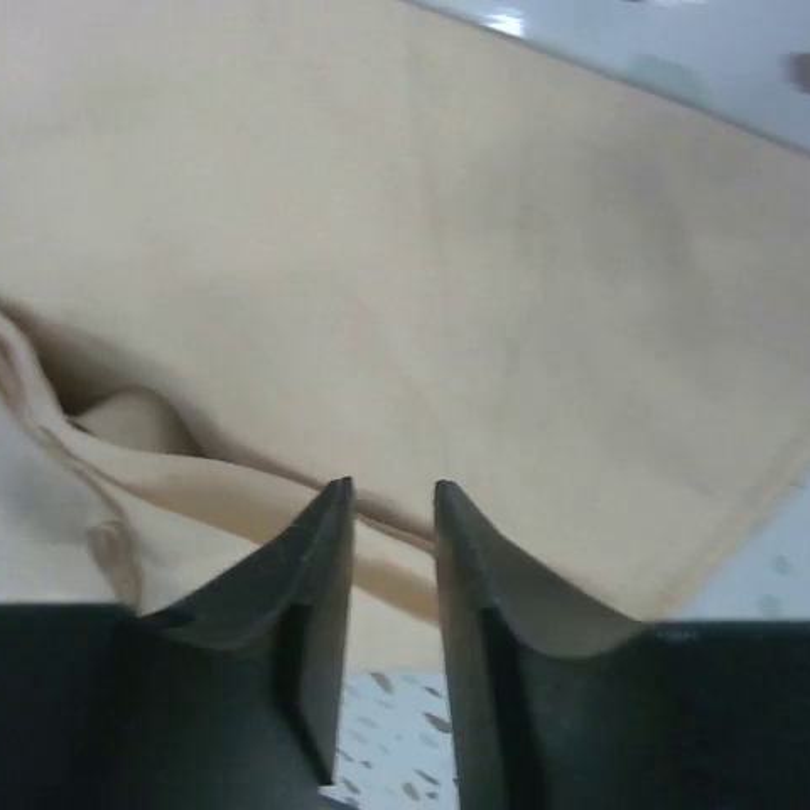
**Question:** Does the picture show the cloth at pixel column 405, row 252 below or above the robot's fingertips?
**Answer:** above

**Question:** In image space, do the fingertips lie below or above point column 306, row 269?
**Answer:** below

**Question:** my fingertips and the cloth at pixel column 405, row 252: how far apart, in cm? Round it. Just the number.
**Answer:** 10

